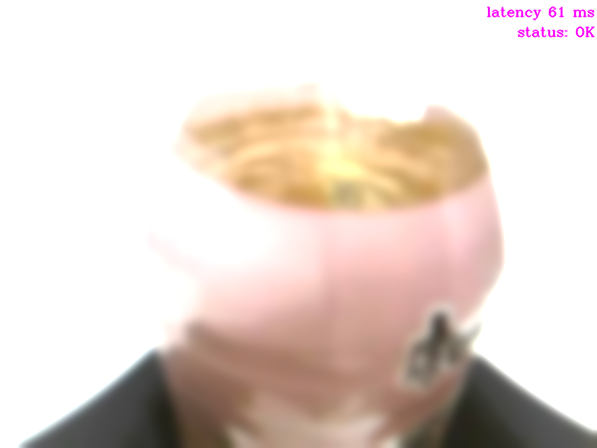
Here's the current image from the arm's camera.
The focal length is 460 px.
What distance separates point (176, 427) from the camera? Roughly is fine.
0.09 metres
